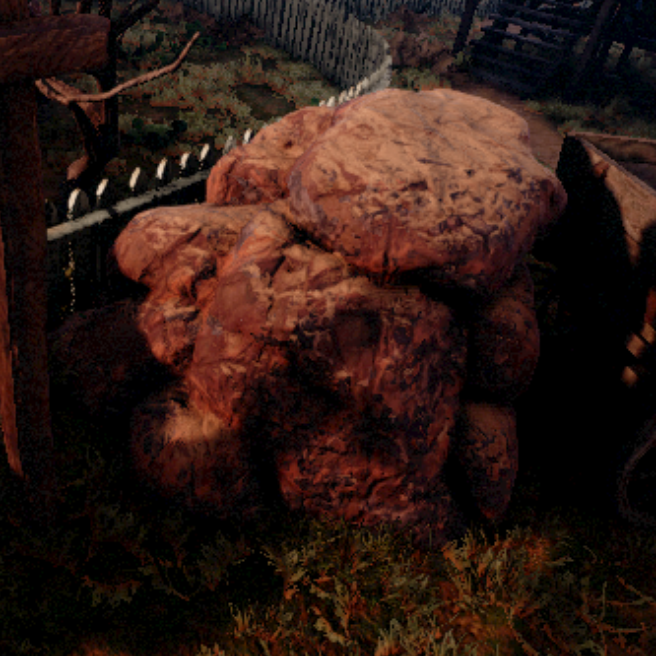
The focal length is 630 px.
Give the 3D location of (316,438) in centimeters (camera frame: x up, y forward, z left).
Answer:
(-53, 307, 8)

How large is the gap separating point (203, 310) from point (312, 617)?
157 cm

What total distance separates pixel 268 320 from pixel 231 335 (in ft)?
0.78

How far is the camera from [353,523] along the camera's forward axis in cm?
325

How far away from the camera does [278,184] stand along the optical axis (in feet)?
12.0

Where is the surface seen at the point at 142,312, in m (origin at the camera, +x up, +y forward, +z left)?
(0.09, 3.37, 1.04)

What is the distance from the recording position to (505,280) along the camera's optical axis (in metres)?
3.33

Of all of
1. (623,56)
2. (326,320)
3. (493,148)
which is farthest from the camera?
(623,56)

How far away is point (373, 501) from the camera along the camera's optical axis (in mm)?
3195

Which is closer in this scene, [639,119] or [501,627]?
[501,627]

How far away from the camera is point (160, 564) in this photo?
9.50 feet

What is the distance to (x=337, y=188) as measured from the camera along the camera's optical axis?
10.0 feet

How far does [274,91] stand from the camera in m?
9.57

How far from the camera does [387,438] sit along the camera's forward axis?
3056 mm

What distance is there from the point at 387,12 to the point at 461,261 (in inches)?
585

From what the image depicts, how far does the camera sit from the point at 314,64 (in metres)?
11.1

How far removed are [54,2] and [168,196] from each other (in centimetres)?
143

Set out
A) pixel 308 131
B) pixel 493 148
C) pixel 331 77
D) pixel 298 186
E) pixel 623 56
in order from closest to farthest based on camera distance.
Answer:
pixel 298 186, pixel 493 148, pixel 308 131, pixel 331 77, pixel 623 56

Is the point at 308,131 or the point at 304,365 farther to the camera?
the point at 308,131

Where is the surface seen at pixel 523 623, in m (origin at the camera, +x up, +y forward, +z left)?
(-1.39, 3.13, -0.89)

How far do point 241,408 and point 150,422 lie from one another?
0.52 meters

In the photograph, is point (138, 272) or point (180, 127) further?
point (180, 127)

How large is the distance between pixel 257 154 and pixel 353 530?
2.18 metres
